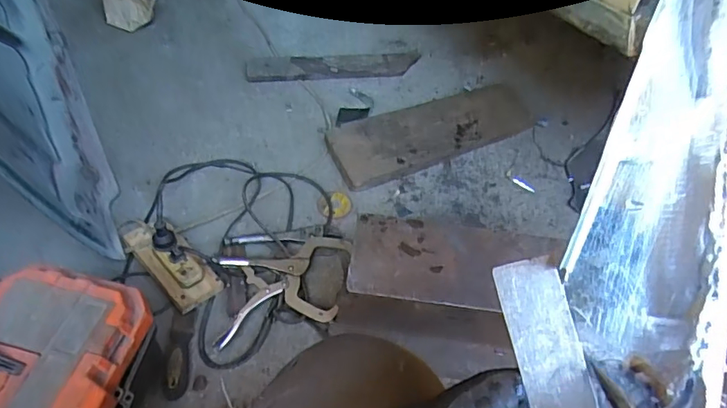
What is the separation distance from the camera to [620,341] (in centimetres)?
20.0

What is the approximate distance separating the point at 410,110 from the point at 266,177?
358 mm

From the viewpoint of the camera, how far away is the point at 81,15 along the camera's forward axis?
1.354 m

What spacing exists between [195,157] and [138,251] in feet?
0.859

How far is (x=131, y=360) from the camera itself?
0.628m

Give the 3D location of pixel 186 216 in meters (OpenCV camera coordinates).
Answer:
(-0.342, 0.025, 0.959)

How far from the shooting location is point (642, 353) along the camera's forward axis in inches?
7.71

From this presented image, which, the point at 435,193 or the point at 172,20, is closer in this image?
the point at 435,193

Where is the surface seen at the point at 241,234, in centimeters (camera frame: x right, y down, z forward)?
(-23.2, 5.7, 94.4)

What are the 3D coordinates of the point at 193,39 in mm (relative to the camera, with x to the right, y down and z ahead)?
(-455, -442, 1328)

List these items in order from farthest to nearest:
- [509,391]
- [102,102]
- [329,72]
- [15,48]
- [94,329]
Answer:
[329,72] → [102,102] → [15,48] → [94,329] → [509,391]

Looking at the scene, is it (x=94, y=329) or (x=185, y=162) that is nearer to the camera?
(x=94, y=329)

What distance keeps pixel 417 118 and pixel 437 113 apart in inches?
1.99

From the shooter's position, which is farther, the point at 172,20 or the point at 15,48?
the point at 172,20

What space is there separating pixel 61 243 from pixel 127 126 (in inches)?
11.78

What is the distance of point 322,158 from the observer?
42.58 inches

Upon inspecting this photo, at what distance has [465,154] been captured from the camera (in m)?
1.105

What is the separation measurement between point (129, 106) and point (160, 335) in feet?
1.907

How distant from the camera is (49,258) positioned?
2.954ft

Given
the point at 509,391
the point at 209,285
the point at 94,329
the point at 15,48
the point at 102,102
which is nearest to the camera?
the point at 509,391

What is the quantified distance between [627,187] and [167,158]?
1001 mm

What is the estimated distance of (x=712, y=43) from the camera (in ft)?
0.647

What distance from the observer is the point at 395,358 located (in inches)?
12.06
